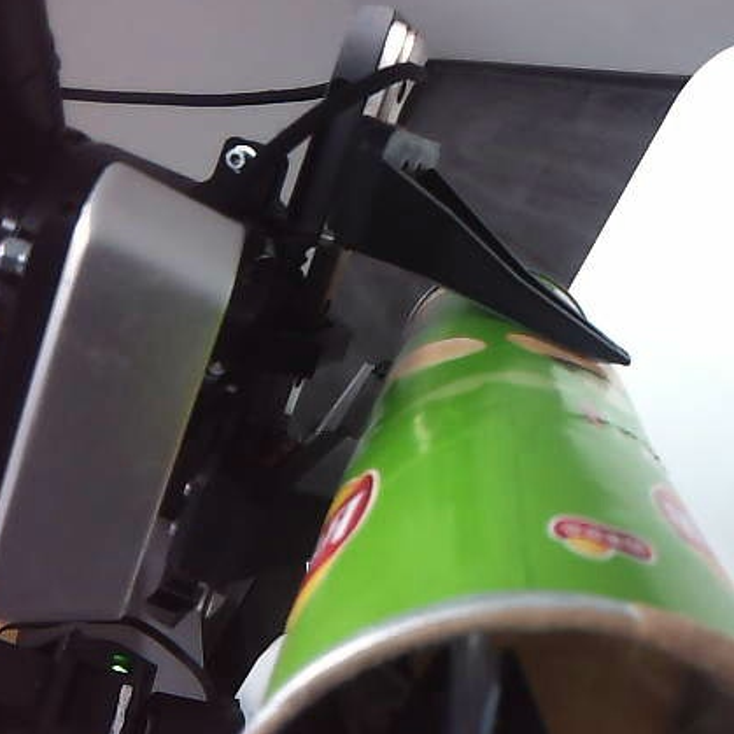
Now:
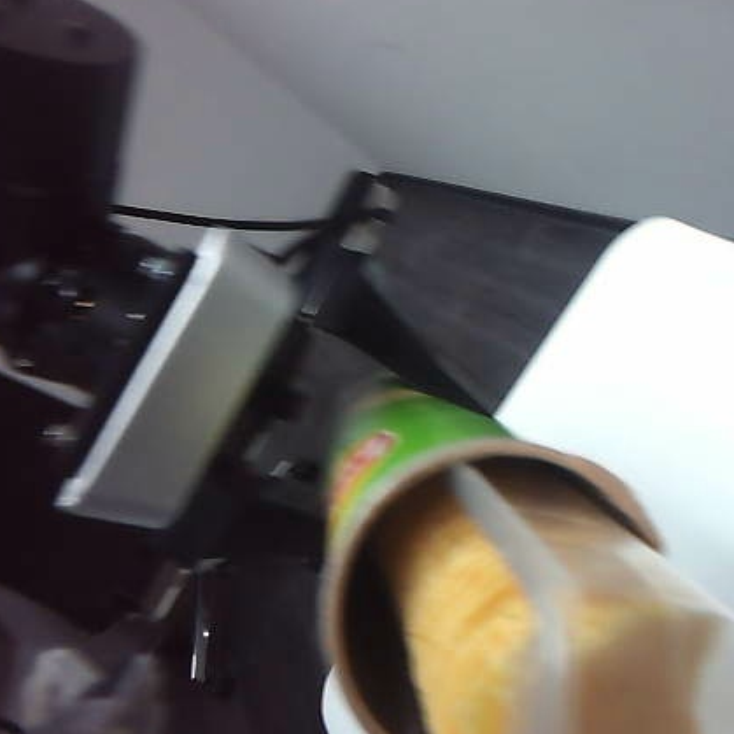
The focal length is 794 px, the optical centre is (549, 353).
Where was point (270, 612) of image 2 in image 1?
hidden
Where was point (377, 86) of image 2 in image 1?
out of view
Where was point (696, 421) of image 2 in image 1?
out of view
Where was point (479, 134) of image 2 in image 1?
[523, 0]
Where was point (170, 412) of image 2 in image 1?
moved
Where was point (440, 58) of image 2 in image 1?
out of view
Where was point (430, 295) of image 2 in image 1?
[489, 183]
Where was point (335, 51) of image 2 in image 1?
out of view
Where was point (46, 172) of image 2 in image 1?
moved
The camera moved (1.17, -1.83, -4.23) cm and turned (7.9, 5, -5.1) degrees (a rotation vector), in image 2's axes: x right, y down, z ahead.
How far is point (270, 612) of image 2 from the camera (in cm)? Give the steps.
Same point in image 1: hidden, so can't triangulate
Estimated depth ≈ 224.6 cm
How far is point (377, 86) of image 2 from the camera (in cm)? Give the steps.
Same point in image 1: out of view, so can't triangulate
Estimated depth ≈ 198.5 cm
